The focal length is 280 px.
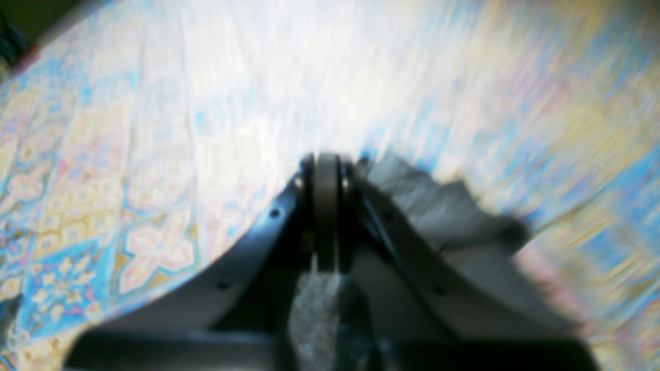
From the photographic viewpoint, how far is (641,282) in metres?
0.189

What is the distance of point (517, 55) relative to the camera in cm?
31.2

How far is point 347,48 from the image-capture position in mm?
358

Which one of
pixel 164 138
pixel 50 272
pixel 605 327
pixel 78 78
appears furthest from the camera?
pixel 78 78

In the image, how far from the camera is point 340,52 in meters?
0.356

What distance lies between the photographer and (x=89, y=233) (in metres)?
0.252

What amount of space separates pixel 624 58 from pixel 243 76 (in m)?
0.423

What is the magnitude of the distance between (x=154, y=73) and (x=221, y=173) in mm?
225

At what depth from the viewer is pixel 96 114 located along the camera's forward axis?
0.347m

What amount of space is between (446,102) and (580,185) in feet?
0.446

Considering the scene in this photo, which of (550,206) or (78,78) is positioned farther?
(78,78)

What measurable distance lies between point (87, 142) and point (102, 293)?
0.195m

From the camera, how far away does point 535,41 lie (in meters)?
0.321

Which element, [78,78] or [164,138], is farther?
[78,78]

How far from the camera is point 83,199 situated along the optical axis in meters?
0.275

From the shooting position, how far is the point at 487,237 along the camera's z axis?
0.217 metres

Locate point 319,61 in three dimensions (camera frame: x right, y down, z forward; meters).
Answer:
(-0.014, -0.156, 0.352)

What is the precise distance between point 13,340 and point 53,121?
27.0 cm

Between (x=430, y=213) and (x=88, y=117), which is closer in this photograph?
(x=430, y=213)

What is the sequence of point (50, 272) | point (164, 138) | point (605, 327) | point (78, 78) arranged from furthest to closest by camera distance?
1. point (78, 78)
2. point (164, 138)
3. point (50, 272)
4. point (605, 327)

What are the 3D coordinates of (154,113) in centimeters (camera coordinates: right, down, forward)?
(-20.7, -8.6, 33.1)

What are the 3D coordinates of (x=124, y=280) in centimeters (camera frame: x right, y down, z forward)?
(-16.4, 7.5, 22.3)

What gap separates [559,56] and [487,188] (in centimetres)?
19.8
